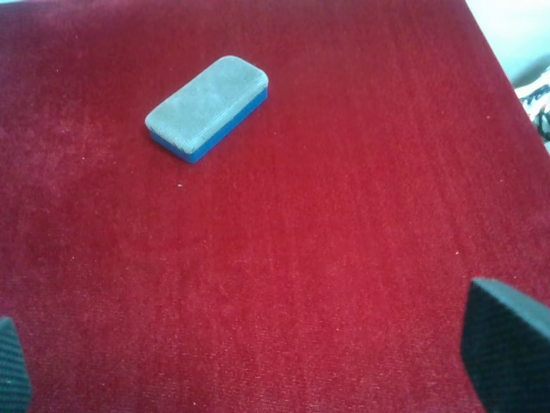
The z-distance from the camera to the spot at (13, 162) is 45.8 cm.
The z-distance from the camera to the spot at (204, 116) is 45.0 cm.
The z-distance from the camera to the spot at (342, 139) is 47.1 cm.
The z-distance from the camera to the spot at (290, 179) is 44.7 cm.
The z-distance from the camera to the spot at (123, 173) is 45.0 cm.
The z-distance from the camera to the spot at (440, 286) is 39.3 cm.
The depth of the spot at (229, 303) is 38.5 cm.
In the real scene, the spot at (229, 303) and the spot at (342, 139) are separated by 18.3 cm, point to point.
